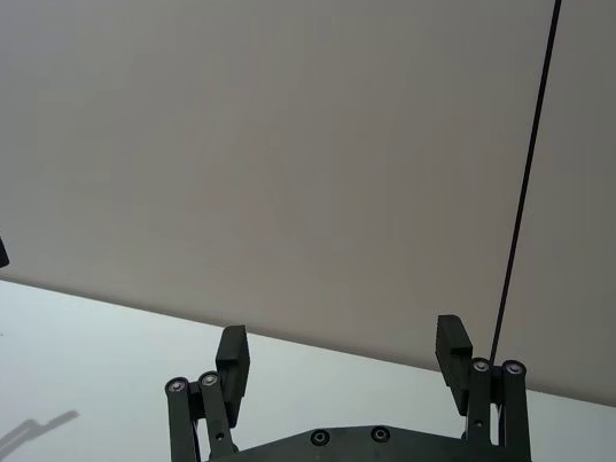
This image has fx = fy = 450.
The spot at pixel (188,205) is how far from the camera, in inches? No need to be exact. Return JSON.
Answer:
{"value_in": 19}
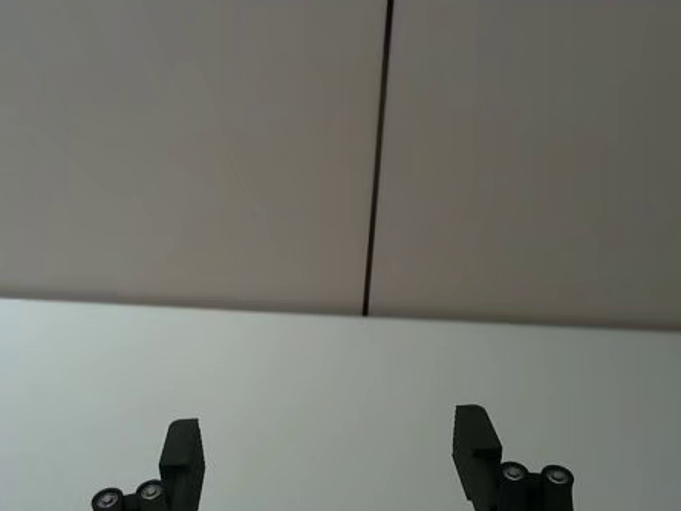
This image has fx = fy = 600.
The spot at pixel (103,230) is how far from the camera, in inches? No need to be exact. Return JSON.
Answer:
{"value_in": 17}
